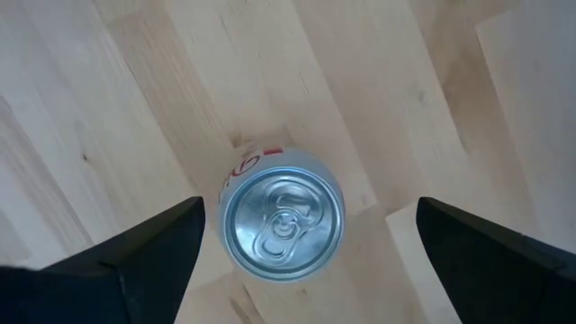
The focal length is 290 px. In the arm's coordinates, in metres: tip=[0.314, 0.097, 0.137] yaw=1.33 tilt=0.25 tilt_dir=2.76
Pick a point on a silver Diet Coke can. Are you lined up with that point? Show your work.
Silver Diet Coke can: at (283, 224)
Going straight down, the gripper lands at: (293, 164)
Error right in the image ~ -0.011 m
Error up in the image ~ -0.019 m
Image right, in the arm's axes = (cos(yaw), sin(yaw)) = (cos(1.33), sin(1.33)) = (0.238, 0.971)
Image up, in the arm's axes = (-sin(yaw), cos(yaw)) = (-0.971, 0.238)
Move = error right * image right + error up * image up = -0.011 * (0.238, 0.971) + (-0.019) * (-0.971, 0.238) = (0.016, -0.015) m
New position = tip + move = (0.314, 0.097) + (0.016, -0.015) = (0.330, 0.082) m
Length of the move = sqrt(0.016**2 + (-0.015)**2) = 0.022 m
Lined up (within 0.02 m)? 0.022 >= 0.02, so no
